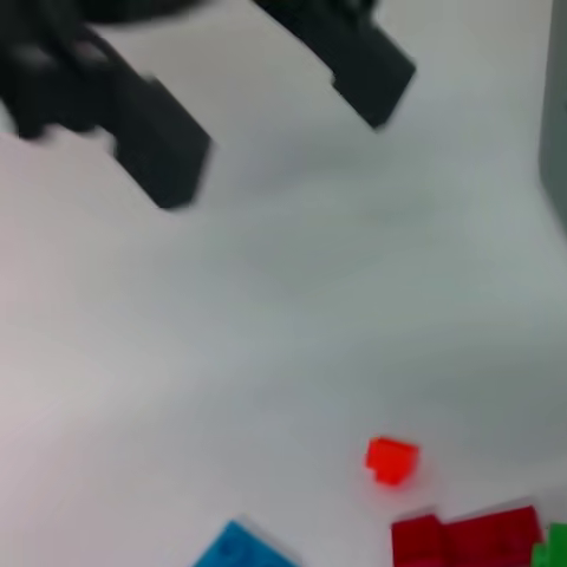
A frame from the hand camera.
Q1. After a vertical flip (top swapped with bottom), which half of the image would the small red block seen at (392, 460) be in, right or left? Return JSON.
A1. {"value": "right"}

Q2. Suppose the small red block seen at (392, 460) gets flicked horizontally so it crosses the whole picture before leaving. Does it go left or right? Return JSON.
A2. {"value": "left"}

